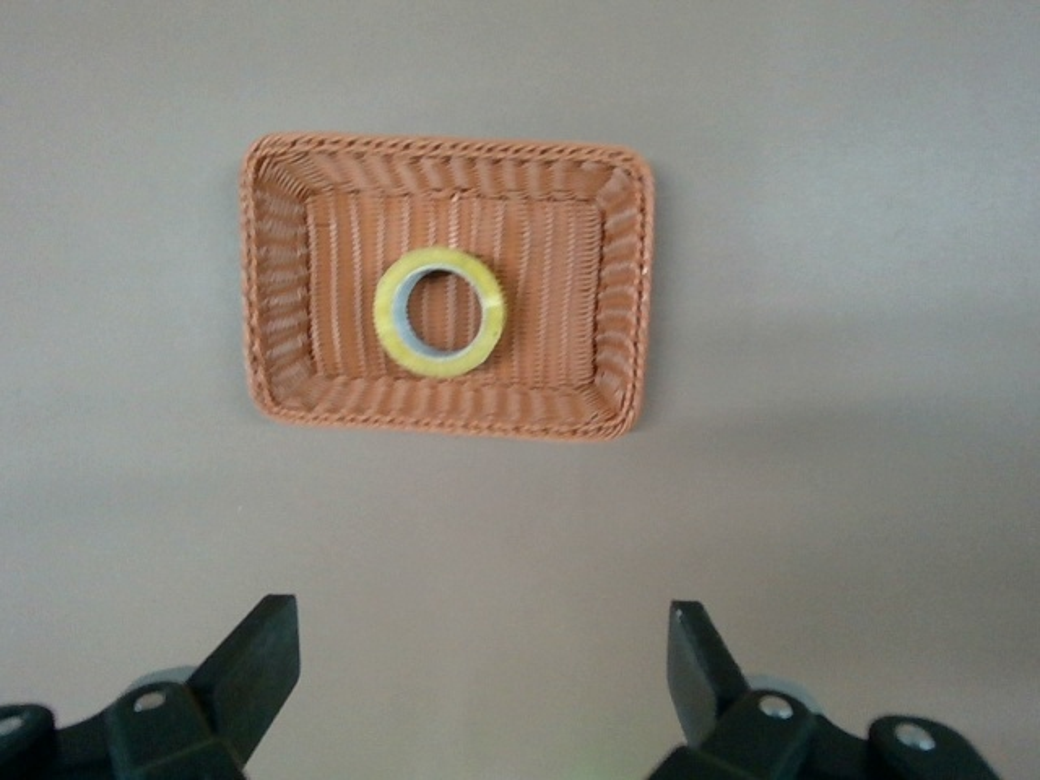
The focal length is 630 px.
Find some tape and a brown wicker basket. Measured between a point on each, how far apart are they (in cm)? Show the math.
Tape: pixel (395, 332), depth: about 54.9 cm
Brown wicker basket: pixel (554, 215), depth: about 57.4 cm
Difference in the image plane: about 17.7 cm
Depth difference = 57.4 - 54.9 = 2.5 cm
Total distance = sqrt(difference in the image plane^2 + depth difference^2) = sqrt(17.7^2 + 2.5^2) = 17.9 cm
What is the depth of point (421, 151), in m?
0.518
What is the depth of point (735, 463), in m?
0.608
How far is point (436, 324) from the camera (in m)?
0.597
